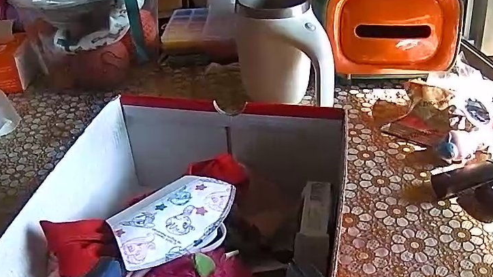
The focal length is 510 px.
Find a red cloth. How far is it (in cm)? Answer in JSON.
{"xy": [78, 244], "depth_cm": 33.0}
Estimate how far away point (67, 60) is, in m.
0.67
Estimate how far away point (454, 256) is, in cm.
38.9
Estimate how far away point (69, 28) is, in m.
0.65
